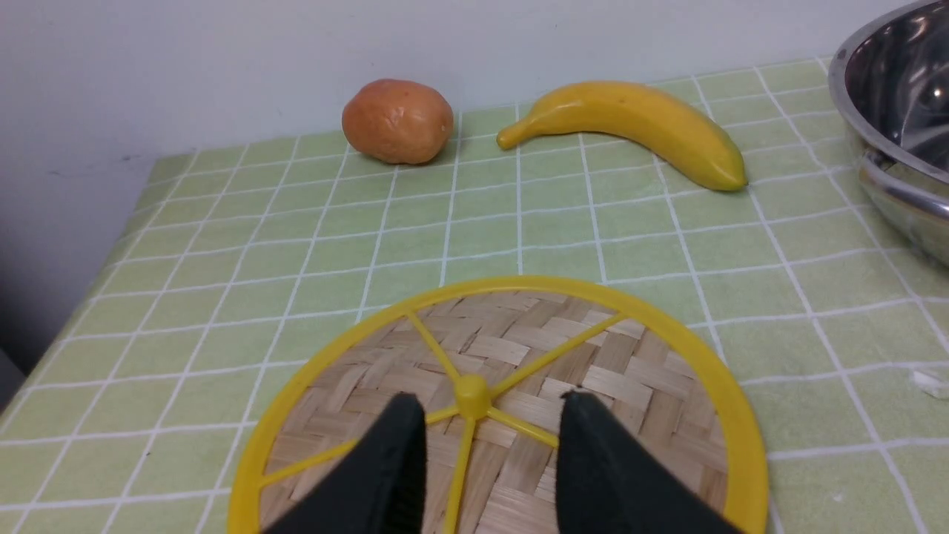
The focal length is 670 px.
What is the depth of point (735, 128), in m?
0.433
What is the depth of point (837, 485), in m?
0.239
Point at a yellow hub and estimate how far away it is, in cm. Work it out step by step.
Position in the image: (472, 394)
Edge pixels: (467, 375), (478, 419)
Apparent size = √((478 − 467)² + (419 − 375)²) = 45 px
Real size ≈ 1.9 cm
Distance from the camera = focal length × real size / apparent size = 670 × 1.9 / 45 = 28.3 cm
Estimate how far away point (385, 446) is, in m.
0.094
